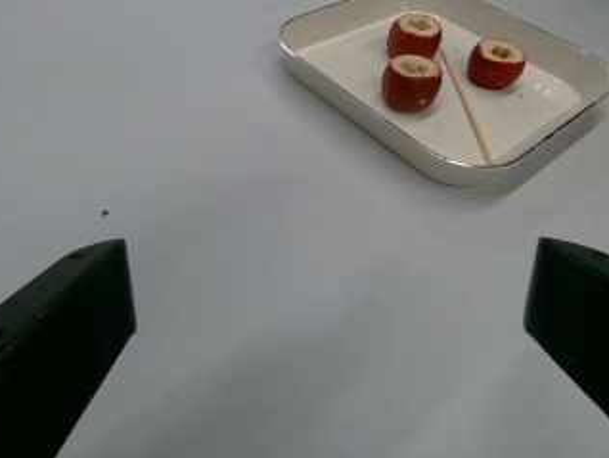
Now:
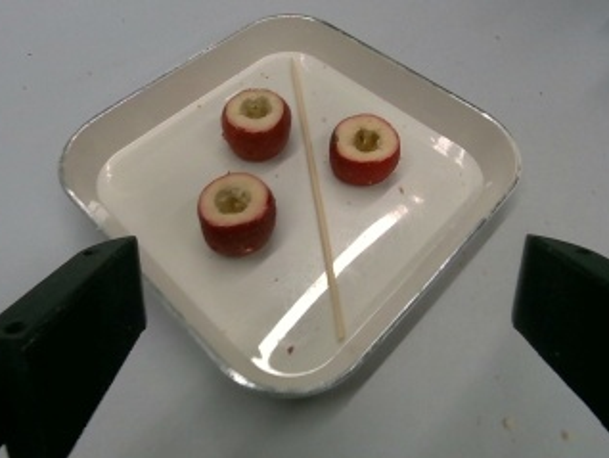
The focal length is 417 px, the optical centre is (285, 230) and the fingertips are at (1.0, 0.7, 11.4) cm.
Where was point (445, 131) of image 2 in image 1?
[550, 69]
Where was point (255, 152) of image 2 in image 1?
[417, 52]
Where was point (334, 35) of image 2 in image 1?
out of view
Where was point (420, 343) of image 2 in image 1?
[546, 179]
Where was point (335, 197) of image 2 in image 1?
[472, 93]
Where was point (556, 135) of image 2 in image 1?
out of view
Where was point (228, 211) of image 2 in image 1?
[412, 72]
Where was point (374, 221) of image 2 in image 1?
[503, 110]
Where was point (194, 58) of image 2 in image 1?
out of view
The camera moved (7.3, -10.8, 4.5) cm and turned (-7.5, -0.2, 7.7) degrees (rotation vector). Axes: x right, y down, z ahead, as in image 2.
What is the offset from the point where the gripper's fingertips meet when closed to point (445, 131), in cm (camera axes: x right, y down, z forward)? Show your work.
In image 1: (550, 69)
Lens distortion: small
Without the rotation = (550, 69) rotated by (7.5, 0.2, -7.7) degrees = (541, -36)
Disparity in y = -36 - 131 = -167 px
Pixels from centre = -36 - 230 = -266 px
Depth = (focal length * move down - pixels from centre * move ahead) / disparity = (417 * (-10.8) - (-266) * 4.5) / (-167) = (-4503.6 - (-1197)) / (-167) = -3306.6 / (-167) = 19.8 cm
Right of the camera = (x - centre x) * depth / focal length = (445 - 285) * 19.8 / 417 = 7.6 cm
Down from the camera = (y - centre y) * depth / focal length = (131 - 230) * 19.8 / 417 = -4.7 cm
From the fingertips = (right, down, depth) - fingertips = (7.6, -4.7, 19.8) - (1.0, 0.7, 11.4) = (6.6, -5.4, 8.4) cm
If I closed now, would that point be between the fingertips? no
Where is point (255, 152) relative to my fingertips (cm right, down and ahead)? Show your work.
In image 1: (417, 52)
Lens distortion: small
Without the rotation = (417, 52) rotated by (7.5, 0.2, -7.7) degrees = (397, -35)
Disparity in y = -35 - 152 = -187 px
Pixels from centre = -35 - 230 = -265 px
Depth = (focal length * move down - pixels from centre * move ahead) / disparity = (417 * (-10.8) - (-265) * 4.5) / (-187) = (-4503.6 - (-1192.5)) / (-187) = -3311.1 / (-187) = 17.7 cm
Right of the camera = (x - centre x) * depth / focal length = (255 - 285) * 17.7 / 417 = -1.3 cm
Down from the camera = (y - centre y) * depth / focal length = (152 - 230) * 17.7 / 417 = -3.3 cm
From the fingertips = (right, down, depth) - fingertips = (-1.3, -3.3, 17.7) - (1.0, 0.7, 11.4) = (-2.3, -4.0, 6.3) cm
If I closed now, would that point be between the fingertips? no
